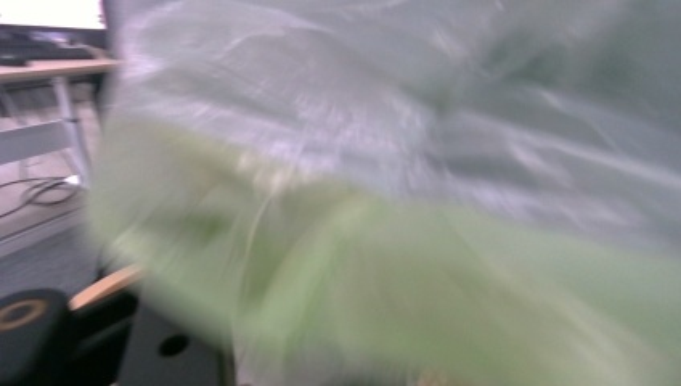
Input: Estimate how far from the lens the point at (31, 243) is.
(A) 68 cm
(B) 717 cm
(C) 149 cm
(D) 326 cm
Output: C
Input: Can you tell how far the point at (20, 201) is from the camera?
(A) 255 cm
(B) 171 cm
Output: B
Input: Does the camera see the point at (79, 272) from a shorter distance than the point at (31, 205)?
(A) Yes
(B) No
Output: A
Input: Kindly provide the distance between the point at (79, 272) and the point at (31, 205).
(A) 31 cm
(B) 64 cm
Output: B
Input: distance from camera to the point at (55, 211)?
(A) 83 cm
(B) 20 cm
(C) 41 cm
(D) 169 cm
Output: D
